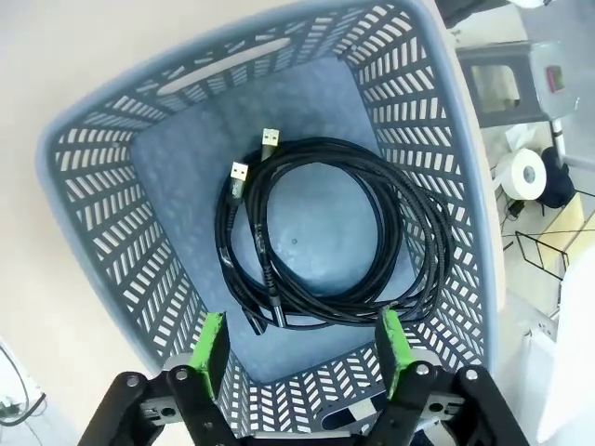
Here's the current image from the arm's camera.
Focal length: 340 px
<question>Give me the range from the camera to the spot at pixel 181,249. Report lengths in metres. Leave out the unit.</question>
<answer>0.281</answer>
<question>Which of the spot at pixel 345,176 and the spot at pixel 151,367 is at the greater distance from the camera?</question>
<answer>spot at pixel 345,176</answer>
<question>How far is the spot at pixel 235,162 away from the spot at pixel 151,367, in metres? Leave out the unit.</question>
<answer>0.170</answer>
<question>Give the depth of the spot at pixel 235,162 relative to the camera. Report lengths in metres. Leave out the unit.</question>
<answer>0.269</answer>
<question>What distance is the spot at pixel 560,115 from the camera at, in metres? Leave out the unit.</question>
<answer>0.838</answer>
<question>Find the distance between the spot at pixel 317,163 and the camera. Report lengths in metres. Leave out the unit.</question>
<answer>0.281</answer>
